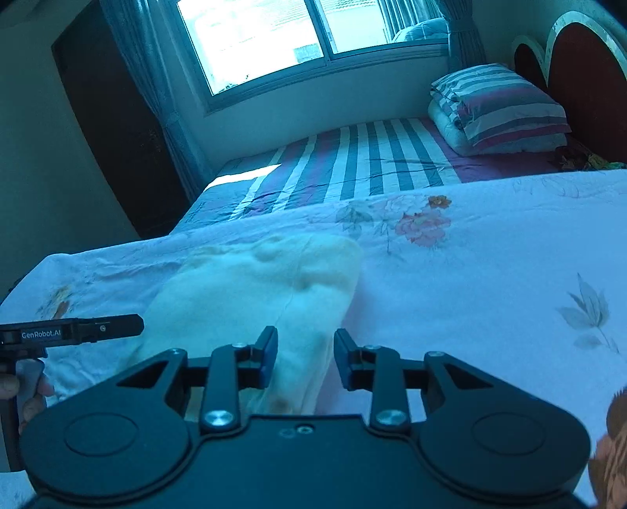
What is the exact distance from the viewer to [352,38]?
1.380 meters

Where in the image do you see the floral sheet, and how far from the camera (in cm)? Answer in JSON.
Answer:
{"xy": [489, 294], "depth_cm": 20.1}

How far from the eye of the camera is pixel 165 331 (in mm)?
202

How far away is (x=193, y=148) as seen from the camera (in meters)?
1.789

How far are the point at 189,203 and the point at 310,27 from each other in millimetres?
1582

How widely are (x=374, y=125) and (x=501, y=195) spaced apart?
150.1cm

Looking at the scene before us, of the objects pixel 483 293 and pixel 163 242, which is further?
pixel 163 242

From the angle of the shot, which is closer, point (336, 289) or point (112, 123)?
point (336, 289)

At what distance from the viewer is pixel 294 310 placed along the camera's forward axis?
205 millimetres

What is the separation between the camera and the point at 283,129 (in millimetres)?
1743

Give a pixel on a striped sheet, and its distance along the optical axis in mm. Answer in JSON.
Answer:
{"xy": [372, 165], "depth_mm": 1148}

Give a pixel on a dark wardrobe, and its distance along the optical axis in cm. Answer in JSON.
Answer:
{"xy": [117, 117], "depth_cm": 173.4}

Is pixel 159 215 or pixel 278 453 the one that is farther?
pixel 159 215

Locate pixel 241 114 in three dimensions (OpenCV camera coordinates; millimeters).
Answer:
(-433, -1003, 1707)

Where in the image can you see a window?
[274,35]

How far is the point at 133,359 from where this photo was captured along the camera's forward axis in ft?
0.607

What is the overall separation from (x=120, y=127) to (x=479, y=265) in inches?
100.06

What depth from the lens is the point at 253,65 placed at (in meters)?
1.588

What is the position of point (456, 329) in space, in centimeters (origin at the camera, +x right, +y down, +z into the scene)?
(10.9, 4.6, 19.1)

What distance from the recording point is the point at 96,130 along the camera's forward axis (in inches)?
71.61

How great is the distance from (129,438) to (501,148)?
4.120 ft
